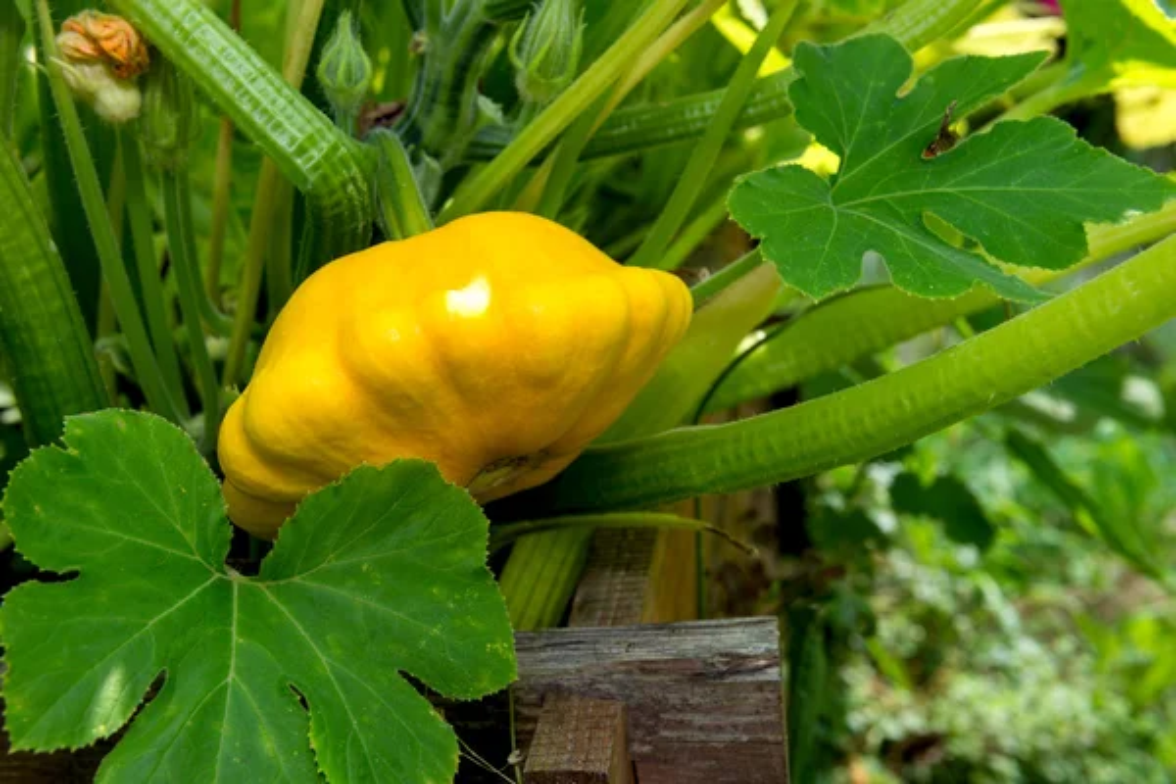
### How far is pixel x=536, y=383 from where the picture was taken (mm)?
570 millimeters.

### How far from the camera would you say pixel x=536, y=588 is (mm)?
664 millimeters.

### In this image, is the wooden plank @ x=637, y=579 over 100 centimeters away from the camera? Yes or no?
No.

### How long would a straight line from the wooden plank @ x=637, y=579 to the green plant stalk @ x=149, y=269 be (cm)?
19.0 centimeters.

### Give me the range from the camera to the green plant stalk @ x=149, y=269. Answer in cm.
65.5 centimeters.

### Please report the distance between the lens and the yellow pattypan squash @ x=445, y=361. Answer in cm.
56.3 centimeters.

